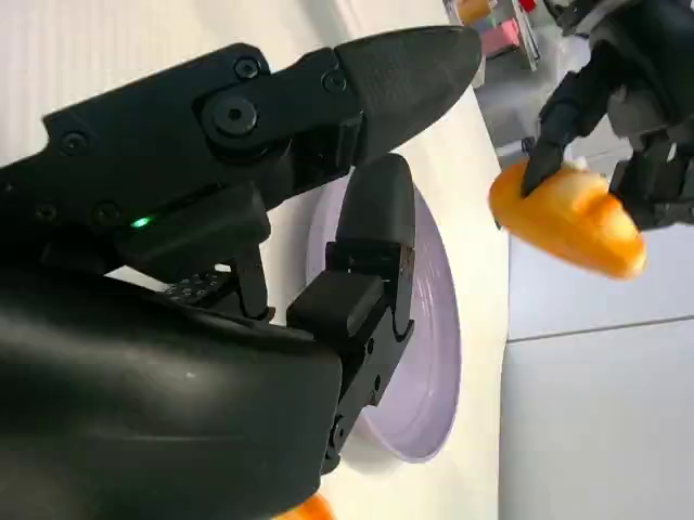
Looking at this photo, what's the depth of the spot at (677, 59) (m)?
About 0.215 m from the camera.

